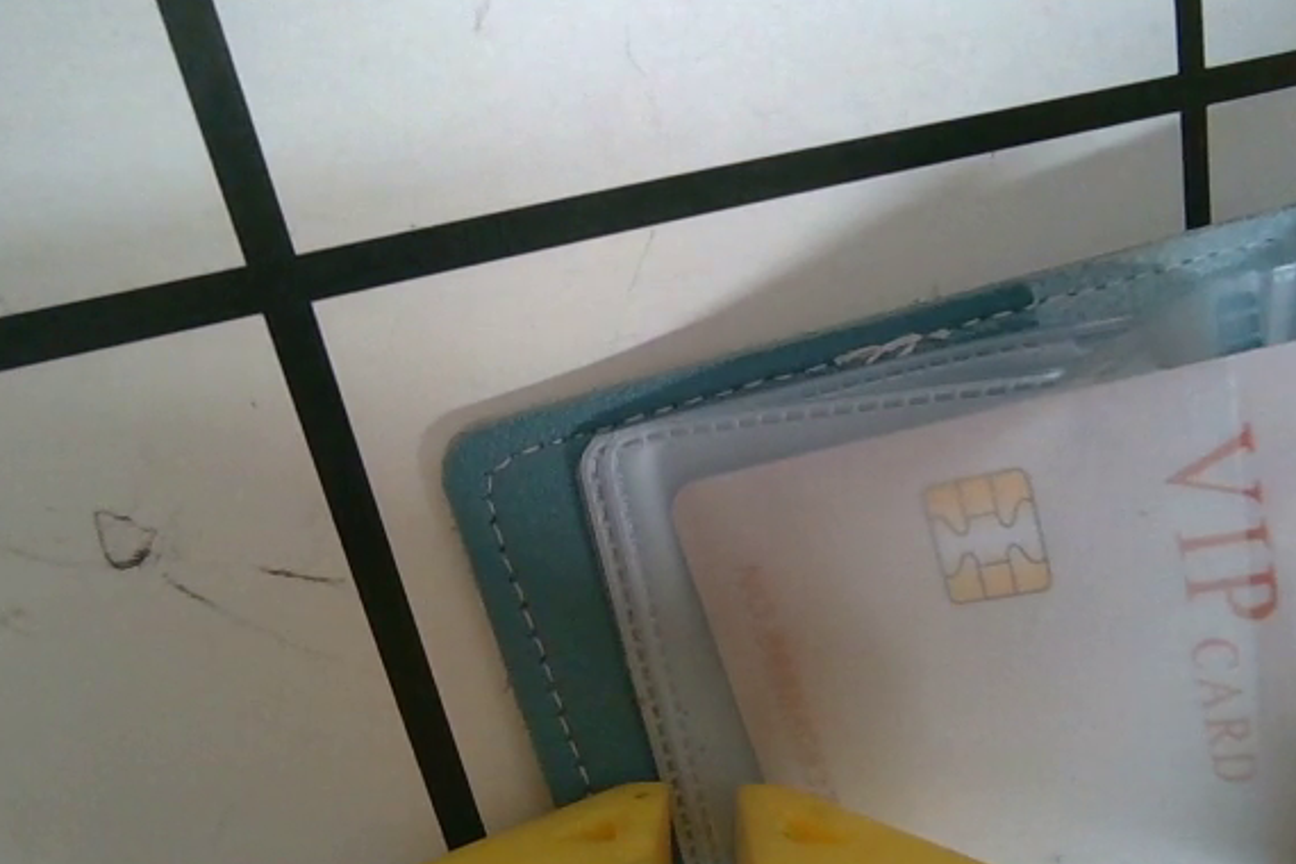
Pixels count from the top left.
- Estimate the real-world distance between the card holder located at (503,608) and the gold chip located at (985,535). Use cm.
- roughly 5.0 cm
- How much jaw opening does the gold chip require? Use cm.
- roughly 1.1 cm
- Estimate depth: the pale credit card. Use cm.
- roughly 9.6 cm
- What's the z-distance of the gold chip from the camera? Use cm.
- roughly 9.4 cm
